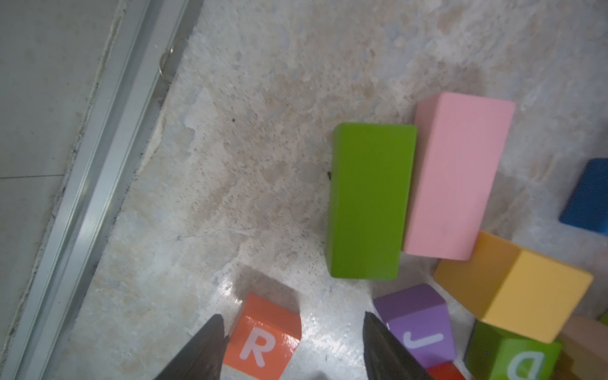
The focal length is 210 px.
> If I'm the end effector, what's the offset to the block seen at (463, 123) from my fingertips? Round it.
right: 6 cm / up: 8 cm / forward: 2 cm
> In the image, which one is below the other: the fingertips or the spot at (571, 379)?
the spot at (571, 379)
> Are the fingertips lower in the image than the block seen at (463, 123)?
yes
